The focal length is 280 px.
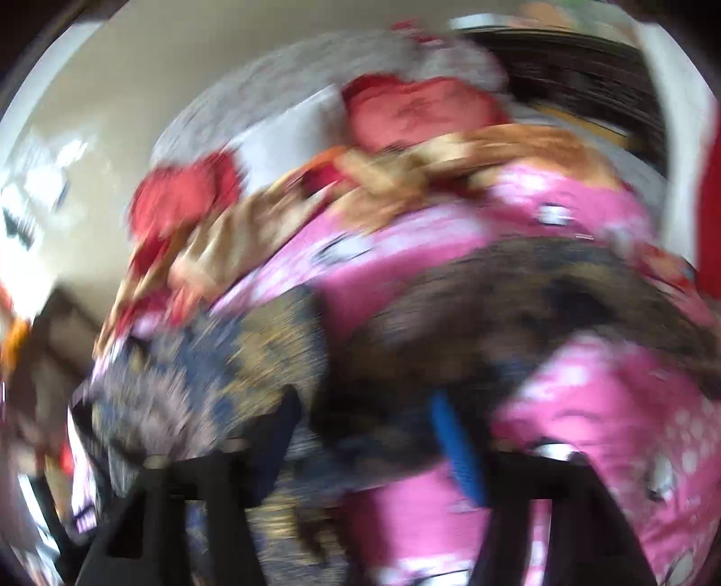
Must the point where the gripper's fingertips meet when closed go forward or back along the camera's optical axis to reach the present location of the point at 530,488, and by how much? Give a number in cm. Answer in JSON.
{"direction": "back", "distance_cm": 7.7}

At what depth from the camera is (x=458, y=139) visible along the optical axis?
0.961 ft

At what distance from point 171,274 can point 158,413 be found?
19.7 cm

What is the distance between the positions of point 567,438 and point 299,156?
645 millimetres

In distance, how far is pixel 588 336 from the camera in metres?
0.14

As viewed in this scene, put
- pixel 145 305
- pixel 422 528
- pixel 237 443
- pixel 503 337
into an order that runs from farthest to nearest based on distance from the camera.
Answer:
pixel 145 305, pixel 503 337, pixel 422 528, pixel 237 443

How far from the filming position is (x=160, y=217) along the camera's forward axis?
54.1cm

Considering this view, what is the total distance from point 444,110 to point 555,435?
0.66m

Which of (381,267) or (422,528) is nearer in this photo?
(422,528)

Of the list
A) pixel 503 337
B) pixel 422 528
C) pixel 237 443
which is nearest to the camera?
pixel 237 443

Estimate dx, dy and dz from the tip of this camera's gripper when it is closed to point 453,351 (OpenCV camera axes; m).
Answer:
(0.049, -0.019, 0.021)

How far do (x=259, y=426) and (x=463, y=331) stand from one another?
11.8 cm

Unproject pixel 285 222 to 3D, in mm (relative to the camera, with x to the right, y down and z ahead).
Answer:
(-86, -107, 286)

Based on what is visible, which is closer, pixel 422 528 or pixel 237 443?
pixel 237 443

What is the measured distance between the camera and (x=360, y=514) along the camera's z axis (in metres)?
0.13

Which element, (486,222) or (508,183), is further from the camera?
(508,183)

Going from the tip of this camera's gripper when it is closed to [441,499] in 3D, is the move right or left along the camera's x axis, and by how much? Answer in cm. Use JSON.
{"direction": "right", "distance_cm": 4.2}

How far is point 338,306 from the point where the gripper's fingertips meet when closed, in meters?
0.08

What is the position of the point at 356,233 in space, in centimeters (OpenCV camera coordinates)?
(-0.5, -7.5, 23.5)

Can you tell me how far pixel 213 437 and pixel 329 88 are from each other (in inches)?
29.99

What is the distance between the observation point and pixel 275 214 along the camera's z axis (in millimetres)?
287

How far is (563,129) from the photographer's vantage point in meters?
0.22

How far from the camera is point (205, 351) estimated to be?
179 mm

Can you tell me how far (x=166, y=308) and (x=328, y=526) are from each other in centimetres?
30.5

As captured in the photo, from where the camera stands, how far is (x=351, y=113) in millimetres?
567

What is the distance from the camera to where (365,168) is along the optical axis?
0.27m

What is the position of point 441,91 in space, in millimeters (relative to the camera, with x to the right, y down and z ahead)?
(192, -558, 488)
